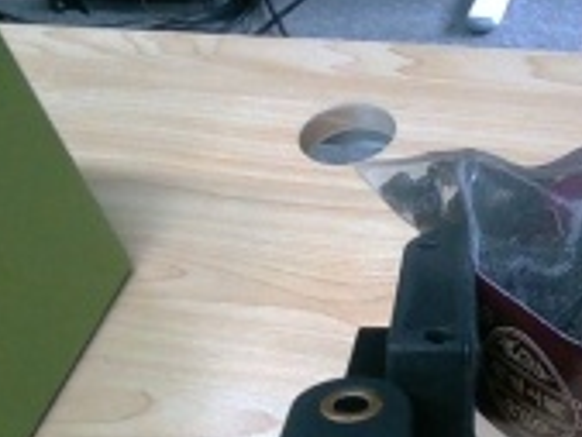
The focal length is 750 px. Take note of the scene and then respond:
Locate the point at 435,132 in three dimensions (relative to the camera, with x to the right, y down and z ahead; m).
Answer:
(0.073, -0.043, 0.373)

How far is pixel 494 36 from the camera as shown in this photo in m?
1.490

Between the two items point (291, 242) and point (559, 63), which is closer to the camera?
point (291, 242)

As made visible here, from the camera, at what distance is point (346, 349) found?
0.290 m

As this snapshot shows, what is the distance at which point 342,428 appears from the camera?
6.6cm

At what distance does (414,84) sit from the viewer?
0.408 m

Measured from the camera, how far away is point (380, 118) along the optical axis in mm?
399

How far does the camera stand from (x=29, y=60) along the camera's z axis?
51.2 cm

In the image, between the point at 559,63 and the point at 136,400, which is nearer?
the point at 136,400

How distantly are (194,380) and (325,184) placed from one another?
0.115m

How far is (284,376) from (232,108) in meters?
0.184

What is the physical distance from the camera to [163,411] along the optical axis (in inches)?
11.48

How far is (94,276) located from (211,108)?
0.459 ft

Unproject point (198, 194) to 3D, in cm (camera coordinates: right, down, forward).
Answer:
(-4.2, -1.1, 38.0)

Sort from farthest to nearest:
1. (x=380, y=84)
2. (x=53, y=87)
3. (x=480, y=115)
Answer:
(x=53, y=87) > (x=380, y=84) > (x=480, y=115)

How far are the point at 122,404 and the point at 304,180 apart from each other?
0.133 m

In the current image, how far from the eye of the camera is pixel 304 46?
1.499ft
